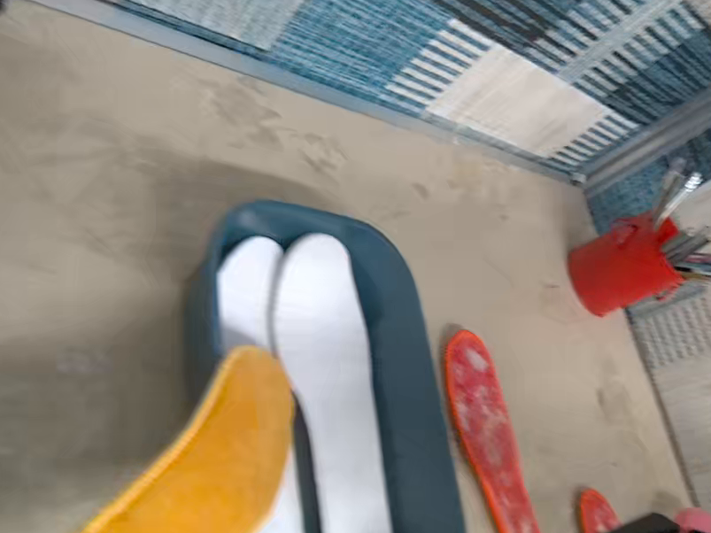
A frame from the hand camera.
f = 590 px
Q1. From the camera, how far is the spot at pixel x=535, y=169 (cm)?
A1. around 75.5 cm

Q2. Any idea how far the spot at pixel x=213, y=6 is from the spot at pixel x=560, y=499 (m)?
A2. around 0.495 m

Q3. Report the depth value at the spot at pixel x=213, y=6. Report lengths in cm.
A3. around 47.7 cm

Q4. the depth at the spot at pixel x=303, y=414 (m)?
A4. around 0.391 m

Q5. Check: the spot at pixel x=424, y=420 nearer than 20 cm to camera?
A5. no

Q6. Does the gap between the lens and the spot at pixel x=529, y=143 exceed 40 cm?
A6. yes

